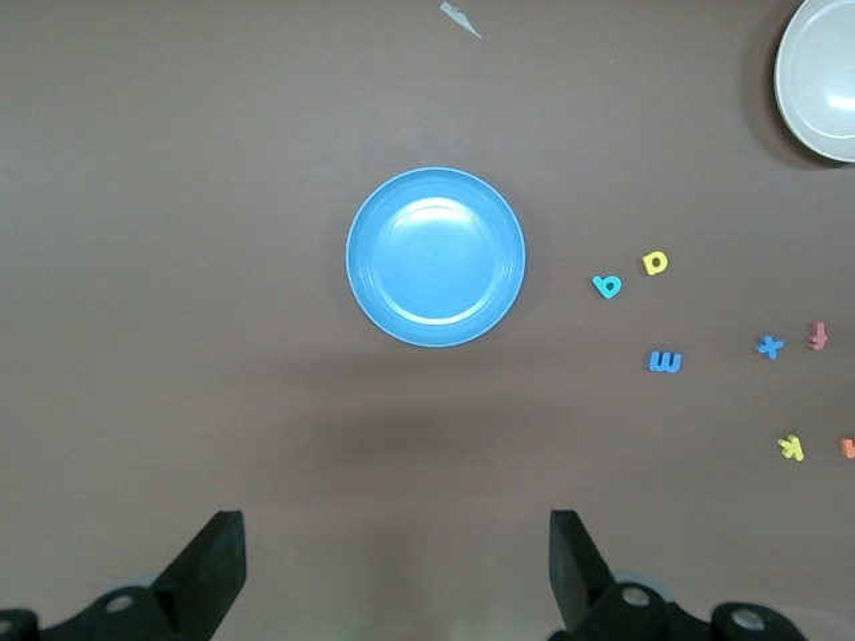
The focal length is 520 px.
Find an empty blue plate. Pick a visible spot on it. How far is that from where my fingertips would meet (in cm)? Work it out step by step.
Where the fingertips would meet: at (399, 522), depth ~ 16.4 cm
Empty blue plate: at (436, 258), depth ~ 58.9 cm
Forward = object depth - fingertip depth = 58.9 - 16.4 = 42.5 cm
Right of the fingertips ~ 1.5 cm
Down from the fingertips ~ -13.9 cm
Distance = sqrt(forward**2 + right**2 + down**2) = sqrt(42.5**2 + 1.5**2 + (-13.9)**2) = 44.7 cm
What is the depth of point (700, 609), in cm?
67.3
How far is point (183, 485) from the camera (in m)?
0.64
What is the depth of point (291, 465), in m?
0.63
